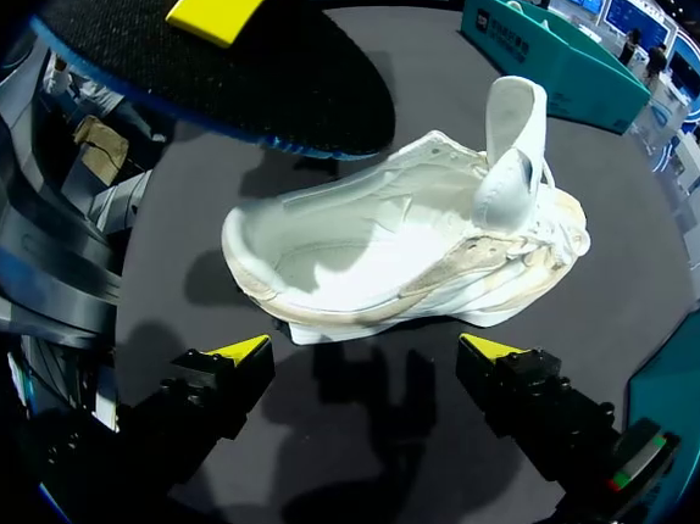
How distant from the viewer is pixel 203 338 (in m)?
0.208

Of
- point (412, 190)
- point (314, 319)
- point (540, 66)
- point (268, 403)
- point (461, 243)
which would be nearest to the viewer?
point (461, 243)

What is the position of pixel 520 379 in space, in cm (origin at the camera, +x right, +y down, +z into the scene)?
(5.1, 3.7, 6.0)

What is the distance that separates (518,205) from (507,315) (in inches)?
5.05

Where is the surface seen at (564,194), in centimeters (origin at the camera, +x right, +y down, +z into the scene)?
(18.3, -5.6, 16.0)

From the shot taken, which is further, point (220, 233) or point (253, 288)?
point (220, 233)

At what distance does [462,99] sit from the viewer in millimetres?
291

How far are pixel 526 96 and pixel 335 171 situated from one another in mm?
210

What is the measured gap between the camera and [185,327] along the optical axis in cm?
21.4

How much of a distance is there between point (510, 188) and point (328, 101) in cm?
7.1

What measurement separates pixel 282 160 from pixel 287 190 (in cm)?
4.6

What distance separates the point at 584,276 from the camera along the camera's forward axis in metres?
0.190

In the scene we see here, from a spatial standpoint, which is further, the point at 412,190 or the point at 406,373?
the point at 406,373

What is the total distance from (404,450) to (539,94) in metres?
0.238

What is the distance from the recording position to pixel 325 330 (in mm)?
184

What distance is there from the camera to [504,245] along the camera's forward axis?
0.359 feet

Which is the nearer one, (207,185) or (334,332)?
(334,332)

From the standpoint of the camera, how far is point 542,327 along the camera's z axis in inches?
7.17

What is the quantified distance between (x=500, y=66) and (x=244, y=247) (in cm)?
53.4

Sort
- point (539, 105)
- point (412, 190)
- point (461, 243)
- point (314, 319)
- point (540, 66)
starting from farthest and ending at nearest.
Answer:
point (540, 66)
point (412, 190)
point (314, 319)
point (461, 243)
point (539, 105)

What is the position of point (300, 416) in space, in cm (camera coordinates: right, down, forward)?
(-4.1, 12.5, 18.0)

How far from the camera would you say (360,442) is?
169mm

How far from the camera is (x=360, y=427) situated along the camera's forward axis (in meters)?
0.174
